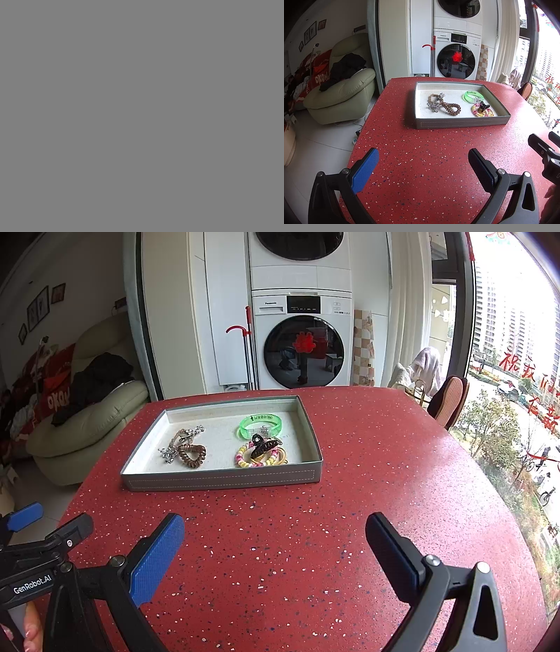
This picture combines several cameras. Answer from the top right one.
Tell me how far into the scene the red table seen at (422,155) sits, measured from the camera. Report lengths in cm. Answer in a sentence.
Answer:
Seen from the camera, the red table seen at (422,155) lies at a depth of 21.0 cm.
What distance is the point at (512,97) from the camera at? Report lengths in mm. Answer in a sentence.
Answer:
The camera sees the point at (512,97) at a depth of 405 mm.
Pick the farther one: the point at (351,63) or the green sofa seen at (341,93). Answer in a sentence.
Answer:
Comparing the green sofa seen at (341,93) and the point at (351,63), the more distant object is the point at (351,63).
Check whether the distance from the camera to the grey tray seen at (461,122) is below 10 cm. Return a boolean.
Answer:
false
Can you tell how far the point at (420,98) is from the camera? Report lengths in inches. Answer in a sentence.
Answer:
The z-distance from the camera to the point at (420,98) is 14.2 in.
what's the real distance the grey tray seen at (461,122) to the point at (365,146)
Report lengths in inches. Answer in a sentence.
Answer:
The grey tray seen at (461,122) and the point at (365,146) sit about 9.6 in from each other.
